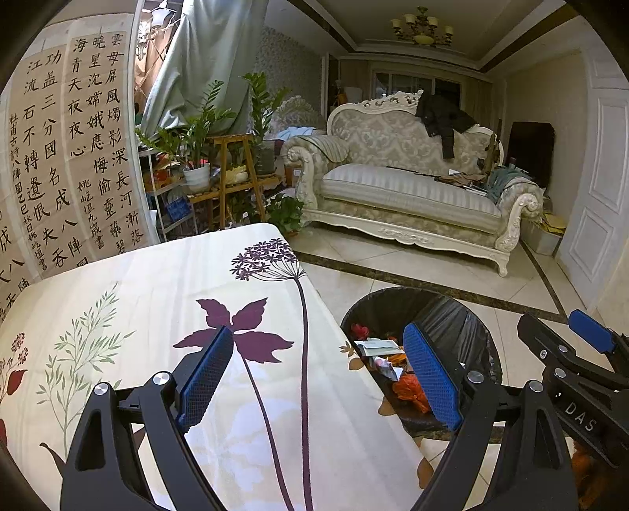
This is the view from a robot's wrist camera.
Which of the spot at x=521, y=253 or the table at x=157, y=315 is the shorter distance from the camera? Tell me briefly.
The table at x=157, y=315 is the nearer one.
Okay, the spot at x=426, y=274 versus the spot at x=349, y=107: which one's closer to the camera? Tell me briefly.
The spot at x=426, y=274.
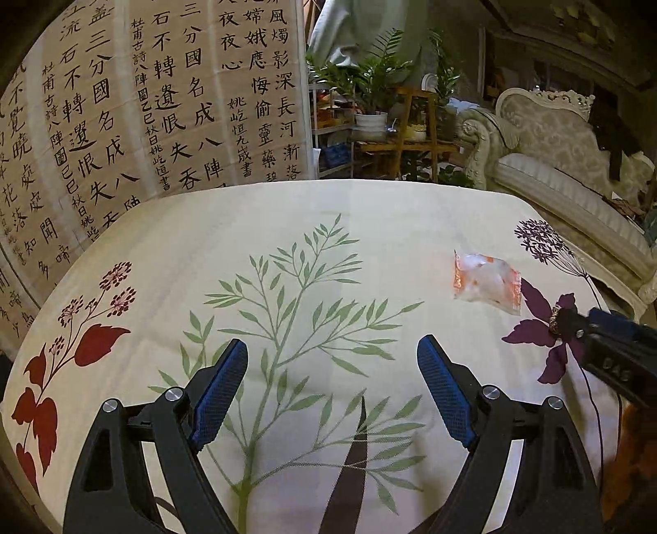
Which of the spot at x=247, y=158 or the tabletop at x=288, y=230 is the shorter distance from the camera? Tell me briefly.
The tabletop at x=288, y=230 is the nearer one.
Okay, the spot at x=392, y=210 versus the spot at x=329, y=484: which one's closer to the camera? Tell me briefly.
The spot at x=329, y=484.
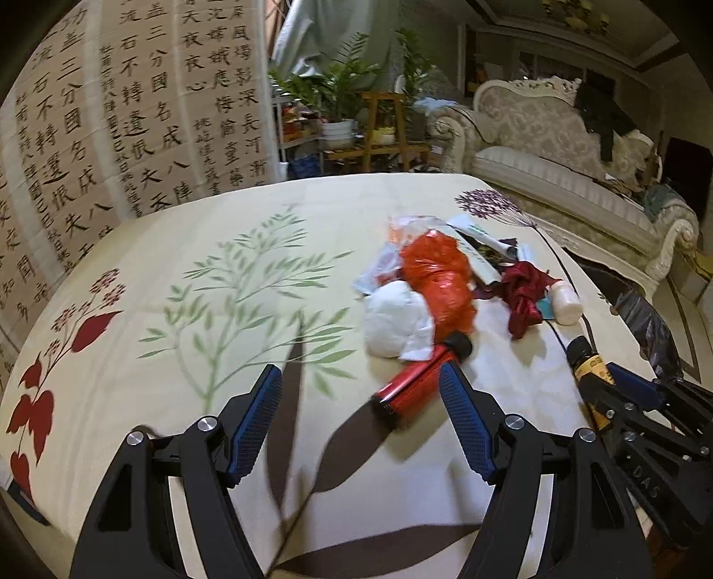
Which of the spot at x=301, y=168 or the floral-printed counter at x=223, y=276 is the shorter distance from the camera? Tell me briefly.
The floral-printed counter at x=223, y=276 is the nearer one.
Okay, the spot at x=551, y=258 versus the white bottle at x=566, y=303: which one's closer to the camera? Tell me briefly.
The white bottle at x=566, y=303.
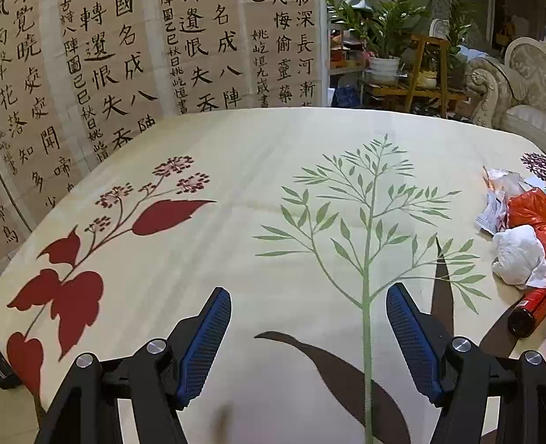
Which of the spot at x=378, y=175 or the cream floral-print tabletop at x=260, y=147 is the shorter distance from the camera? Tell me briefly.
The spot at x=378, y=175 is the nearer one.
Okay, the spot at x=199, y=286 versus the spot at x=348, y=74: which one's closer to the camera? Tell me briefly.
The spot at x=199, y=286.
